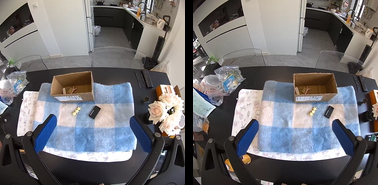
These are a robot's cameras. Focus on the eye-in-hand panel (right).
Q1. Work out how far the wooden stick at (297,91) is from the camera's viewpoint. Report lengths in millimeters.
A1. About 482 mm.

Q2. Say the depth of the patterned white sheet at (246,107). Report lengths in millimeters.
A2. About 502 mm.

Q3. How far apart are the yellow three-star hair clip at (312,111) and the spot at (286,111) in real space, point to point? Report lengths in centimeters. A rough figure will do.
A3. About 13 cm.

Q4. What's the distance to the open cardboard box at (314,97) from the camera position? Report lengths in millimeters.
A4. About 387 mm.

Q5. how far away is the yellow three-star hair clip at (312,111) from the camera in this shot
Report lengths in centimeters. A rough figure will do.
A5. About 43 cm.

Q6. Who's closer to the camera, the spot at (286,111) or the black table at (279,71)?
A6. The spot at (286,111).

